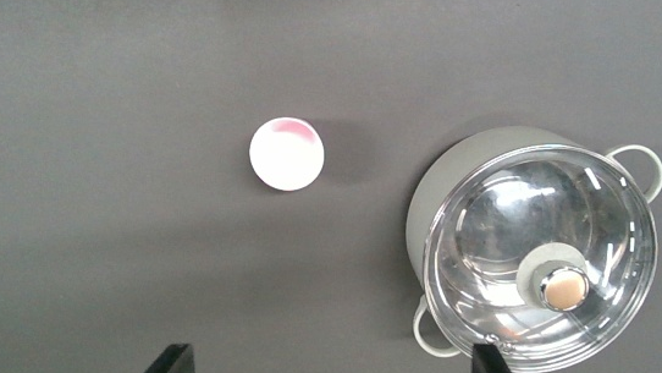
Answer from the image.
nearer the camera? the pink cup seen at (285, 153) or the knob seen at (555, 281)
The knob.
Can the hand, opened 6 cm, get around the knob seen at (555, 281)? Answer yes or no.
Yes.
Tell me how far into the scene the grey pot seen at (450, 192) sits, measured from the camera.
Approximately 46.3 cm.
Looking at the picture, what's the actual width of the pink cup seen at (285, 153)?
Approximately 8.4 cm.
